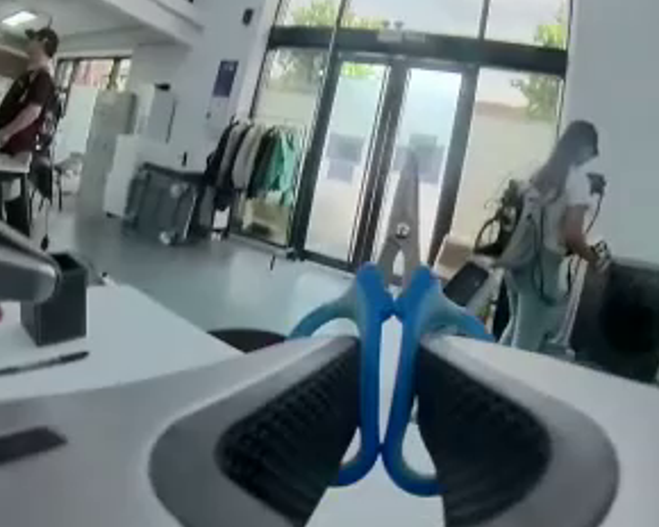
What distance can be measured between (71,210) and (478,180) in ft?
15.795

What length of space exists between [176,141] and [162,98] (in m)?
0.596

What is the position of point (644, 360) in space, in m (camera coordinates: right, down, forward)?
(2.230, 0.872, 1.967)

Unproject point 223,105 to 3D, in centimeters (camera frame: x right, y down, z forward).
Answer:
(-133.6, -183.5, 382.8)

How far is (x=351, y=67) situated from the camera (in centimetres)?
343.5

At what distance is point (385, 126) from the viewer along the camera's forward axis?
3408 mm

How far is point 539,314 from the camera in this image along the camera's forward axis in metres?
1.472

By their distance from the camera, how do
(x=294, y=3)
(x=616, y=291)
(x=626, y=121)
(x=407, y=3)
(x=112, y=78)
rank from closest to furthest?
(x=616, y=291) < (x=626, y=121) < (x=407, y=3) < (x=294, y=3) < (x=112, y=78)

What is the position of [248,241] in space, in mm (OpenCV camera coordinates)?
(-1001, -247, 4323)

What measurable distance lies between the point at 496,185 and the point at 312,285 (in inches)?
81.65

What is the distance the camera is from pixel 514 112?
286.4cm

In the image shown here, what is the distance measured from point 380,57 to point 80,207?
421.0 centimetres

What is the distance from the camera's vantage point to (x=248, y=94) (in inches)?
150.60

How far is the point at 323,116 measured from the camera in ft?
11.988

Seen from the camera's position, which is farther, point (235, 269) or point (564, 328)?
point (235, 269)

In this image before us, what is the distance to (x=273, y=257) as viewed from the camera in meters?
3.878

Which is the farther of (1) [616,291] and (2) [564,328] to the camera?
(2) [564,328]

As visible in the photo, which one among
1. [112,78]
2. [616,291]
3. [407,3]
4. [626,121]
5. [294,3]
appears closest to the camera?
[616,291]

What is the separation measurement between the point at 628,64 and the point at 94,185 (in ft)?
21.190

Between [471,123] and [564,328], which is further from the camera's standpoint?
[471,123]

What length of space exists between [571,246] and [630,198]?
6.491ft

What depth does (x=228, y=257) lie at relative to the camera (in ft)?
12.102

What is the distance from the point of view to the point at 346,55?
340.4 centimetres
